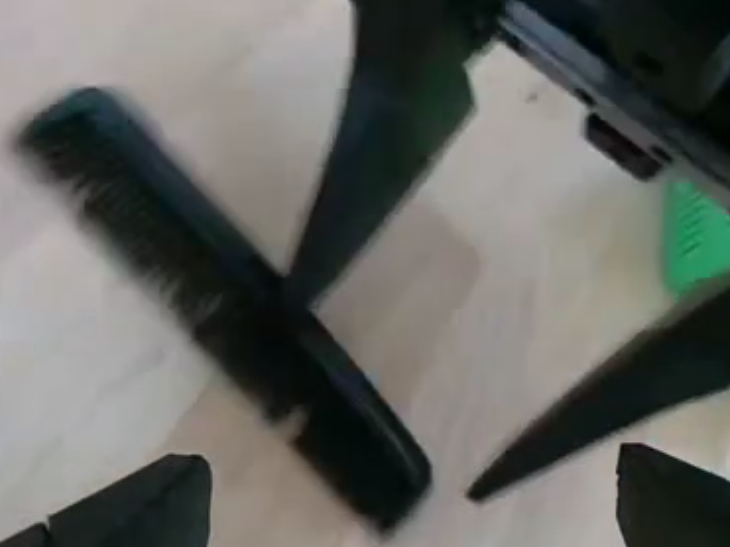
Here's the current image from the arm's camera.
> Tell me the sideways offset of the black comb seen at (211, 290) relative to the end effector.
The left-right offset of the black comb seen at (211, 290) with respect to the end effector is 1.8 in to the left.
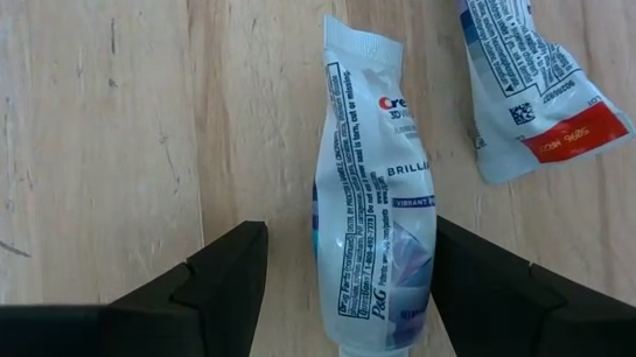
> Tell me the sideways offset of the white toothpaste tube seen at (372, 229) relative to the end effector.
The left-right offset of the white toothpaste tube seen at (372, 229) with respect to the end effector is 0.2 in to the right.
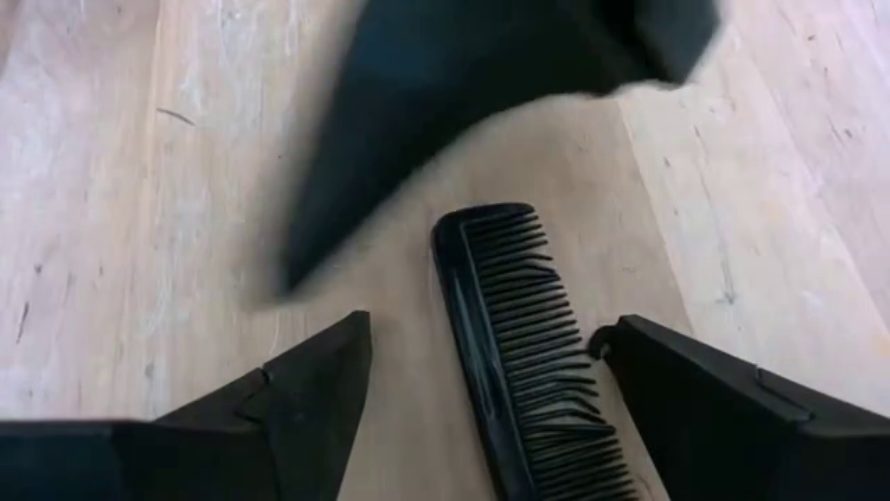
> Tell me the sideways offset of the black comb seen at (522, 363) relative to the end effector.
The left-right offset of the black comb seen at (522, 363) with respect to the end effector is 0.3 in to the right.
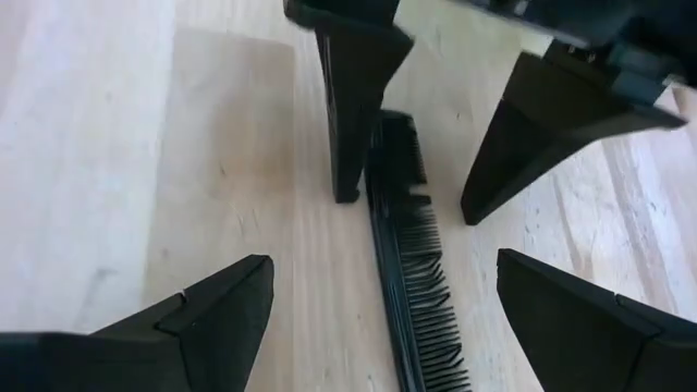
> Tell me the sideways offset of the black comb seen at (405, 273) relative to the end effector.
The left-right offset of the black comb seen at (405, 273) with respect to the end effector is 0.5 in to the right.
